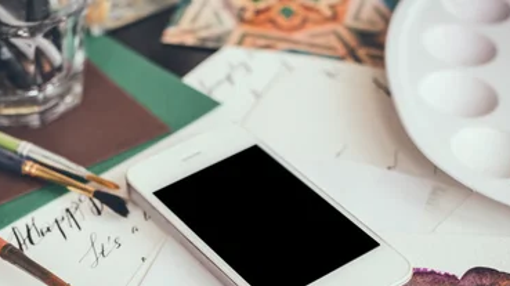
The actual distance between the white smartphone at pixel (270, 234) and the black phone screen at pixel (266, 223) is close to 0.6 cm.
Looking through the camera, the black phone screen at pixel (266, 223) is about 42.3 cm away.
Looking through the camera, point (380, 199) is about 44.9 cm away.
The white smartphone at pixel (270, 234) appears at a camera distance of 42.0 cm.
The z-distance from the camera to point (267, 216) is 42.6 cm.
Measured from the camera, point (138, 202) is 45.1 cm away.
